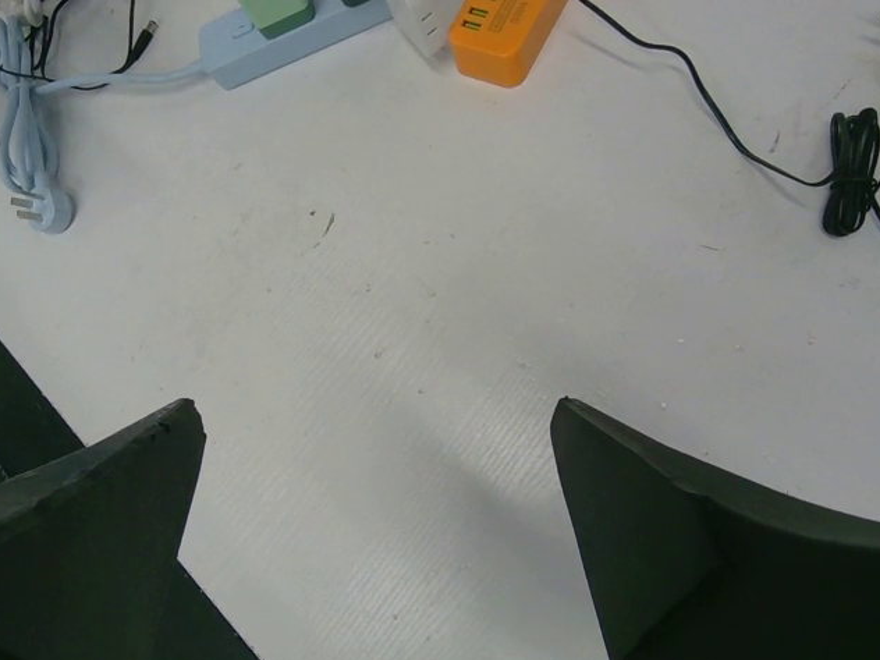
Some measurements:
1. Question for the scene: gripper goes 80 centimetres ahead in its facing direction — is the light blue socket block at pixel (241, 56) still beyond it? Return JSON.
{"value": false}
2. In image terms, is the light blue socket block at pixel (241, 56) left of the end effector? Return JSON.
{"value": true}
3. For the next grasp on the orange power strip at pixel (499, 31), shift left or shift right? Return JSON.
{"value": "right"}
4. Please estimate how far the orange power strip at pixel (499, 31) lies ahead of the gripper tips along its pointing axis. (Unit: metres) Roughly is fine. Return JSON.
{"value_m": 0.28}
